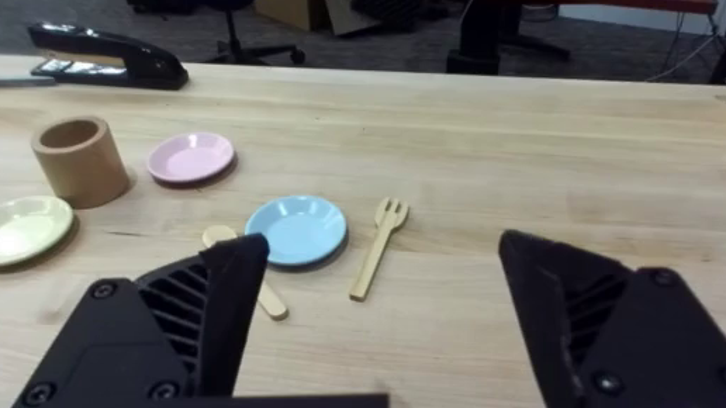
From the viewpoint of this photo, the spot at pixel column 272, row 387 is thirty-one centimetres away.
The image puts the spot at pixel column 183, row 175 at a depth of forty-eight centimetres.
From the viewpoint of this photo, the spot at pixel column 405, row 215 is forty-three centimetres away.
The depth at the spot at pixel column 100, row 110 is fifty-nine centimetres.
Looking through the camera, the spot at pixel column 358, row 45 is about two hundred eighty-nine centimetres away.
